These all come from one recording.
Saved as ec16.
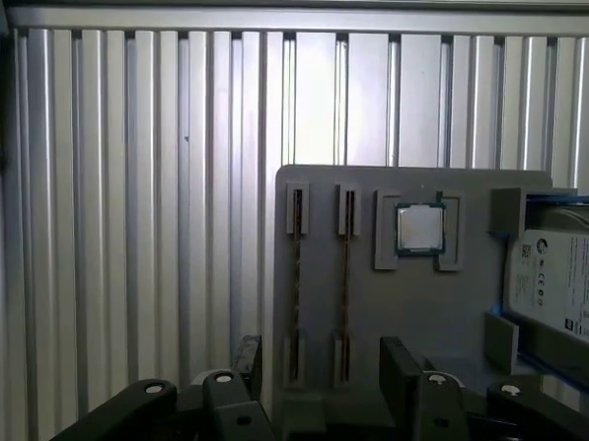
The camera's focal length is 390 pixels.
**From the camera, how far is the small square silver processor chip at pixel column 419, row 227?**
27.7 centimeters

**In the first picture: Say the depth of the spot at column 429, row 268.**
28.9 centimeters

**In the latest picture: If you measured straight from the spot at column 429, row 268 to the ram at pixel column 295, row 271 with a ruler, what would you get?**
10.0 centimeters

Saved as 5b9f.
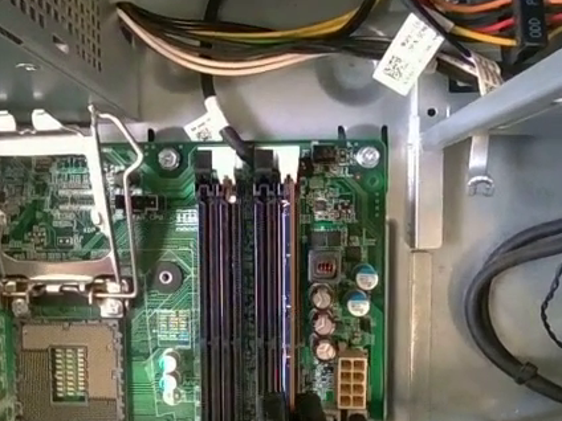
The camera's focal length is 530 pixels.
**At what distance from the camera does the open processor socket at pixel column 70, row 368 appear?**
19.0 centimeters

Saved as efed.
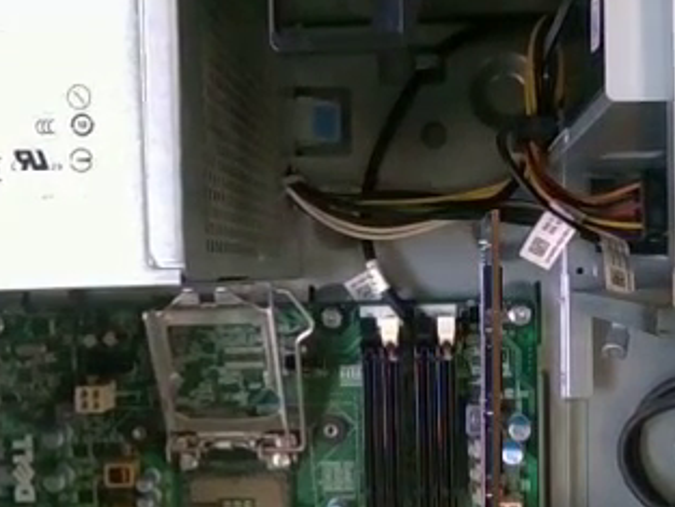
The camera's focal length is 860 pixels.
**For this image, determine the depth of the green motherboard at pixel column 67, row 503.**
33.9 centimeters

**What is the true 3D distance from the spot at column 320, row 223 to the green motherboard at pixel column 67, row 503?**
14.7 centimeters

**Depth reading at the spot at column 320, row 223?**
33.6 centimeters

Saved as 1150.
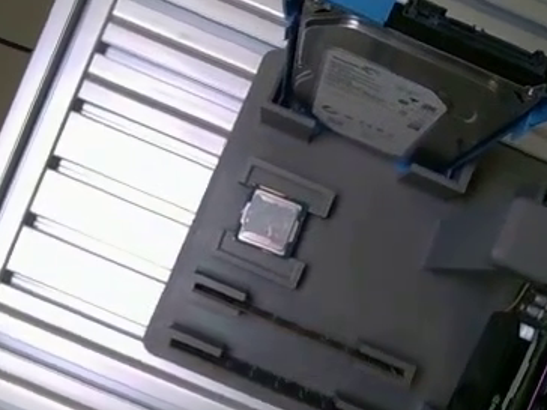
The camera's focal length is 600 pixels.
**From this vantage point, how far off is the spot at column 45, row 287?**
37.4 centimeters

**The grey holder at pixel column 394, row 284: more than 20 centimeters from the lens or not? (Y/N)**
Y

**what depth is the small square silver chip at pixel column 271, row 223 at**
35.9 centimeters

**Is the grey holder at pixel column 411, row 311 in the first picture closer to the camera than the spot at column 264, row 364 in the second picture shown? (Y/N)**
N

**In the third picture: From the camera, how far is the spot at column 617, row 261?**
29.1 centimeters

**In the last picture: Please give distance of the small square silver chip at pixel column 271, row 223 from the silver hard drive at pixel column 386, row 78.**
12.5 centimeters

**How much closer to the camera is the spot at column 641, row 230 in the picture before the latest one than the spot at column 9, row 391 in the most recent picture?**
7.5 centimeters

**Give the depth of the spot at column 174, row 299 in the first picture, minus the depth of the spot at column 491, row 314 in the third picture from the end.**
9.0 centimeters

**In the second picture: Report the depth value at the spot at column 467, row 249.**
20.6 centimeters

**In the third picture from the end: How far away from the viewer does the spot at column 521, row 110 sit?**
12.2 centimeters

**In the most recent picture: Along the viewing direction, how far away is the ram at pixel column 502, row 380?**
29.2 centimeters

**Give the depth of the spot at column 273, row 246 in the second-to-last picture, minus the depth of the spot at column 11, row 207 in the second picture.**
10.2 centimeters

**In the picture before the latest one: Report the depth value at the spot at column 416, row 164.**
33.4 centimeters

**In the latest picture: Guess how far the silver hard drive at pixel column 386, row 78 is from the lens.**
26.6 centimeters

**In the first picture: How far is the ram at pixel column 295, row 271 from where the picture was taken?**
28.9 centimeters

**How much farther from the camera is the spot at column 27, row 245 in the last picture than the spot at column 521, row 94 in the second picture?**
26.2 centimeters

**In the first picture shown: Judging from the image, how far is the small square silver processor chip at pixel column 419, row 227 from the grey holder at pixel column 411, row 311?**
6.5 centimeters

